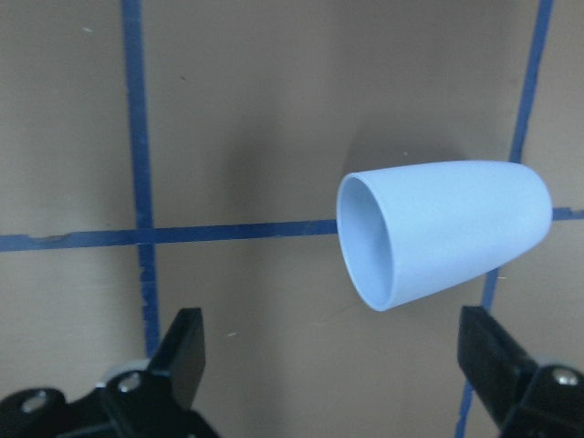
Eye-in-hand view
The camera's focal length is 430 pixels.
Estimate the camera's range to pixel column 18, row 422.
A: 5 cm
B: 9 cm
B
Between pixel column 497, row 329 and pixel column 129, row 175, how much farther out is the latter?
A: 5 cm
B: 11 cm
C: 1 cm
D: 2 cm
B
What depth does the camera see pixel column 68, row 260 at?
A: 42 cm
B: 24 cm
B
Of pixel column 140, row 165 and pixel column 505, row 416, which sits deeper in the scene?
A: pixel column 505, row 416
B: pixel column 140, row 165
B
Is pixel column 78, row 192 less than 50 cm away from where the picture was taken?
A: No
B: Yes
B
